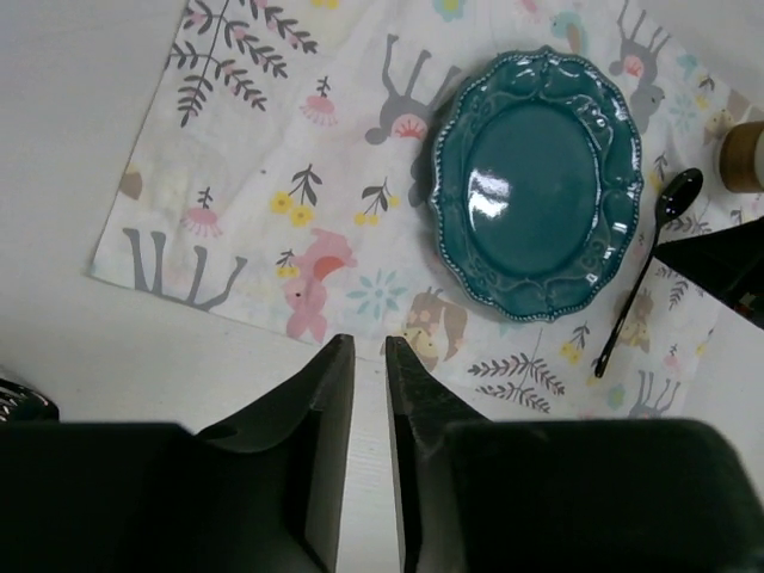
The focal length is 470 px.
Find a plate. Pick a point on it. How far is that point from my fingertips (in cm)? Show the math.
Where the fingertips would meet: pixel (367, 344), depth ≈ 14.9 cm
Plate: pixel (537, 154), depth ≈ 36.0 cm
Forward = object depth − fingertip depth = 36.0 − 14.9 = 21.1 cm
Right of the fingertips ≈ 12.4 cm
Down from the fingertips ≈ -12.3 cm
Straight-line distance = √(forward² + right² + down²) = √(21.1² + 12.4² + (-12.3)²) = 27.4 cm
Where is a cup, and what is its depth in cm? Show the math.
Position in the image: (741, 149)
Opposite edges: (741, 124), (741, 192)
Apparent size = 192 − 124 = 68 px
Physical size ≈ 6.3 cm
Distance = focal length × physical size ÷ apparent size = 470 × 6.3 ÷ 68 = 43.5 cm
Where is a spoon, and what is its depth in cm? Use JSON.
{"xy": [685, 185], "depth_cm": 41.8}
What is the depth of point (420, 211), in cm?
33.1
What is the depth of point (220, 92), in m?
0.27
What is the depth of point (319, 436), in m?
0.08
